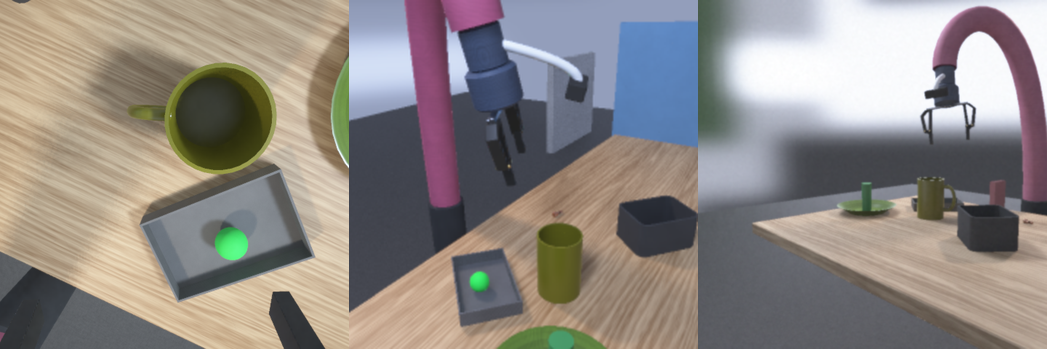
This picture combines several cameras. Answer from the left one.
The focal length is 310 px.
<question>How would you describe where the mug located at (216, 117) is, relative to the fingers, on all three gripper axes, in millimeters? Reply in plain English.</question>
<answer>That's 68 millimeters to the right, 30 millimeters up and 216 millimeters forward.</answer>
<question>How far back from the lens is the ball located at (231, 244), in millimeters? Reply in plain English.</question>
<answer>Roughly 323 millimeters.</answer>
<question>Give me the side offset to the ball located at (231, 244), measured from the fingertips. Give it in millimeters. Reply in plain English.</question>
<answer>82 millimeters to the right, more or less.</answer>
<question>Robot, how far forward along the gripper's pointing direction is the tray located at (237, 209) from your fingertips, in millimeters? Reply in plain English.</question>
<answer>195 millimeters forward.</answer>
<question>how far left-right is the tray located at (237, 209) relative to the hand
Give it in millimeters. Reply in plain English.</question>
<answer>Maybe 96 millimeters to the right.</answer>
